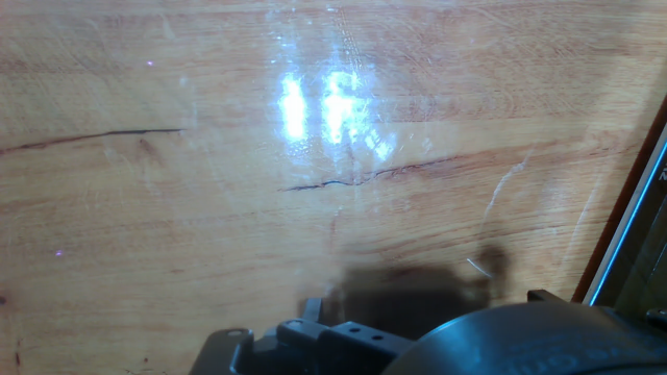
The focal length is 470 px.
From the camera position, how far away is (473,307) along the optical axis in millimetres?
429

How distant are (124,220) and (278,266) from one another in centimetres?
14.5

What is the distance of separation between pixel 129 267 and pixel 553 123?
40.3 cm

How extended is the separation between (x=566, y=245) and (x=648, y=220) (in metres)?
0.072

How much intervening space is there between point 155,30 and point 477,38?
286 mm

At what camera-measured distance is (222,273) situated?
42.8 cm

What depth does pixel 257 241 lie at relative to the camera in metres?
0.427

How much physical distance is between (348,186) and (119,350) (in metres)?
0.256

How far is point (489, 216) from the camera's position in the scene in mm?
426

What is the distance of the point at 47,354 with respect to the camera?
43.0 cm

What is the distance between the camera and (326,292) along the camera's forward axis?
1.405 feet

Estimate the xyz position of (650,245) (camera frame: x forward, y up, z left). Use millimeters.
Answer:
(360, -43, -237)

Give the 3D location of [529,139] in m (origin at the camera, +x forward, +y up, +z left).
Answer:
(0.424, 0.045, -0.170)

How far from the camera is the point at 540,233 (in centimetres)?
42.7

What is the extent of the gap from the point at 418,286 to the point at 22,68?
40.6 cm

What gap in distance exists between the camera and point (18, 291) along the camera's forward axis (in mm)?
429

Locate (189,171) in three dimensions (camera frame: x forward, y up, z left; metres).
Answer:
(0.425, 0.016, 0.136)

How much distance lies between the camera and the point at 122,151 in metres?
0.424
